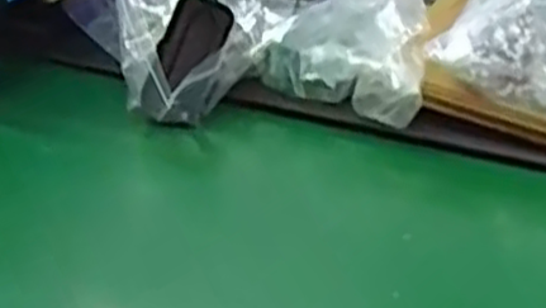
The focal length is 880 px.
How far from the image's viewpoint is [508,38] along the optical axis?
0.726m

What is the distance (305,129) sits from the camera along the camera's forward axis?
0.751 m

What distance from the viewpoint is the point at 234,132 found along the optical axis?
2.423ft

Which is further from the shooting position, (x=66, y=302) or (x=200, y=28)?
(x=200, y=28)

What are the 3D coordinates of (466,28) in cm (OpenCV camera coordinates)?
(15.4, -10.0, 71.2)

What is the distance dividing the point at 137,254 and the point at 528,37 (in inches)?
14.30

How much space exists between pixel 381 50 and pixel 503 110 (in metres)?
0.111

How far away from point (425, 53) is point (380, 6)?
0.057 metres

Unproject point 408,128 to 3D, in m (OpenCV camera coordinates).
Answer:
(0.112, -0.021, 0.741)

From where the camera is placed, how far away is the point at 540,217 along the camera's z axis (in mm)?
743

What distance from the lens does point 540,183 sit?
2.436 feet

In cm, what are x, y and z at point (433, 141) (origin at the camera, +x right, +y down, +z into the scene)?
(13.4, -1.1, 74.8)

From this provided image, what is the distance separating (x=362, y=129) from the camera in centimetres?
75.6

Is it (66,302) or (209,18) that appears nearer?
(66,302)

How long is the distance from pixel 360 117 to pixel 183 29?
17.0 cm

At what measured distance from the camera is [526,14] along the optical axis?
734 mm

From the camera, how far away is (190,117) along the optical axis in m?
0.761

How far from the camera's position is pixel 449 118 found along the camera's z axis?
74.0 centimetres

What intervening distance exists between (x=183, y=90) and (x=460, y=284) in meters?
0.284

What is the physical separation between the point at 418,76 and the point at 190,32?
198 millimetres
